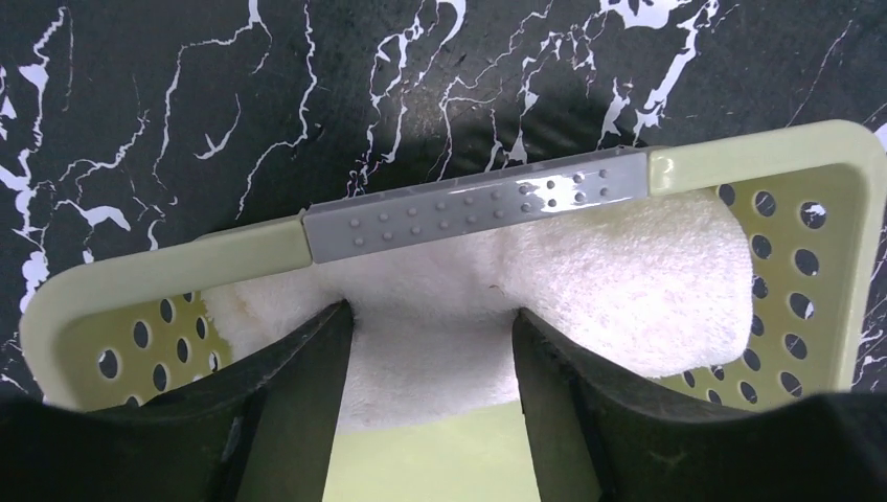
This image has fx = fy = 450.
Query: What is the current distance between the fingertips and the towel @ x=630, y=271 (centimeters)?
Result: 6.5 cm.
